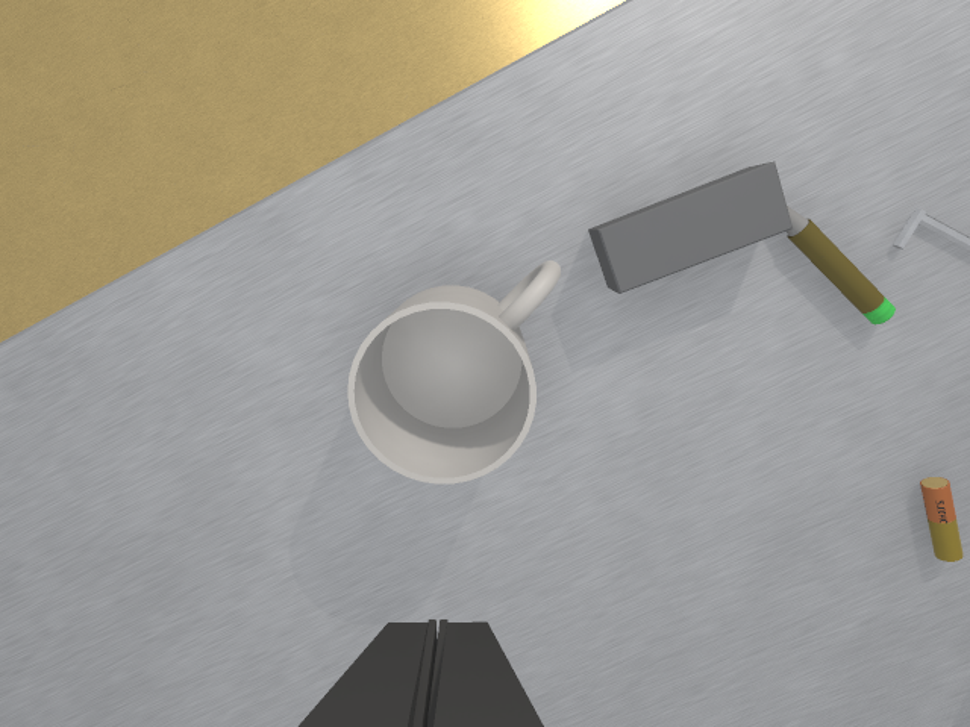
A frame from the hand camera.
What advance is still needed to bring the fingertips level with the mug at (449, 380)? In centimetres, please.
24 centimetres
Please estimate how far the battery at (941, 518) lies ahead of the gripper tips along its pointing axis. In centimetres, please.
23 centimetres
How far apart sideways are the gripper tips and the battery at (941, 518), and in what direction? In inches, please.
11 inches right
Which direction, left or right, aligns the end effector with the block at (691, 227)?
right
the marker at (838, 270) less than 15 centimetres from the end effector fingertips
no
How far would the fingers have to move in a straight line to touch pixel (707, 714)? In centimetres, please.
38 centimetres
